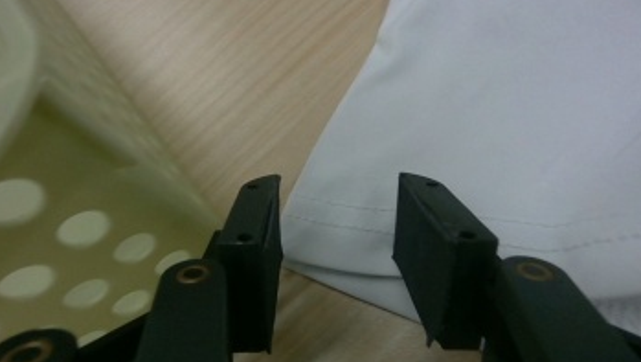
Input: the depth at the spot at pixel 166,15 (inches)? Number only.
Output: 8.1
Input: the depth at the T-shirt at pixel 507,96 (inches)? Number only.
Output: 5.1
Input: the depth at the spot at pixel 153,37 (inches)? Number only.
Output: 7.9
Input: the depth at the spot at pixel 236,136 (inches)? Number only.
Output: 6.1
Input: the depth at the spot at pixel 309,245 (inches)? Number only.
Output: 5.0
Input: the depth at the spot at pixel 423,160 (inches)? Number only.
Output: 5.1
